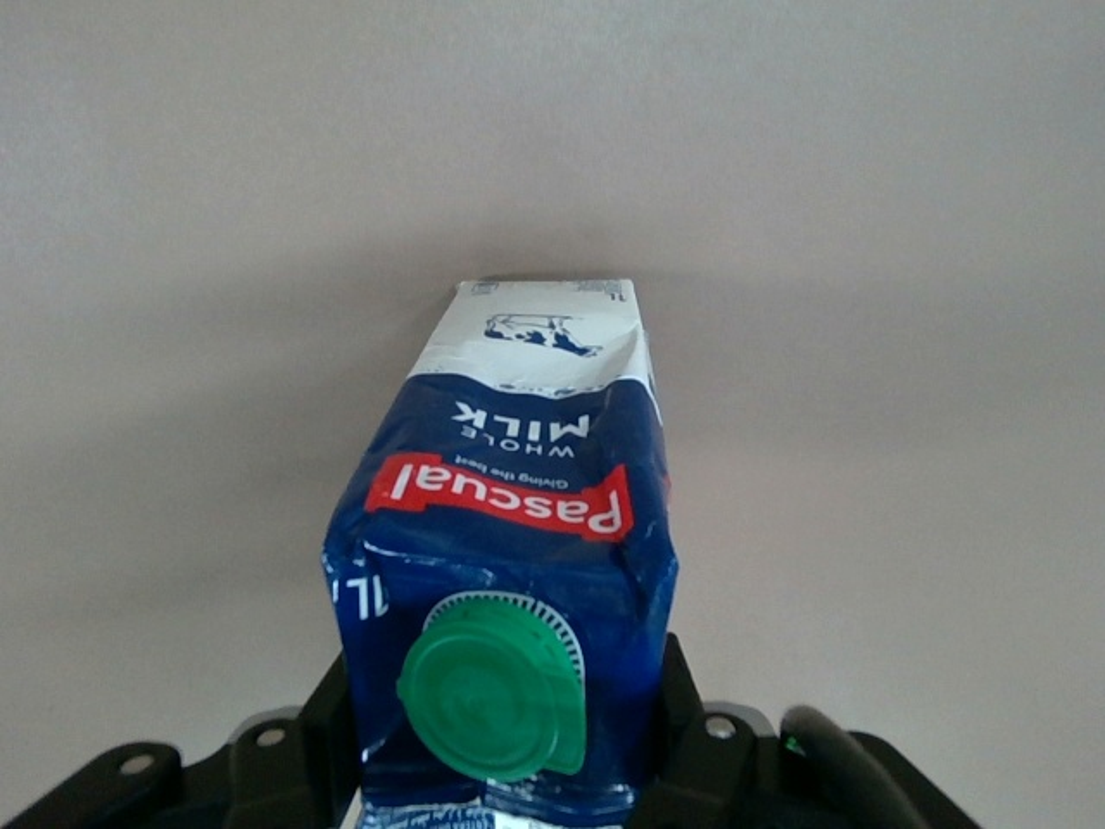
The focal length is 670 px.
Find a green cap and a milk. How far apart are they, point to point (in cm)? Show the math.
Green cap: at (496, 691), depth ~ 11.1 cm
Milk: at (517, 570), depth ~ 11.0 cm
Gap in the image plane ~ 2.1 cm
Depth gap = 11.1 - 11.0 = 0.1 cm
Distance = sqrt(gap in the image plane**2 + depth gap**2) = sqrt(2.1**2 + 0.1**2) = 2.1 cm
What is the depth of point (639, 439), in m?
0.14
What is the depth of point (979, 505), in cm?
34.2
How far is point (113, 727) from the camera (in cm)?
39.5
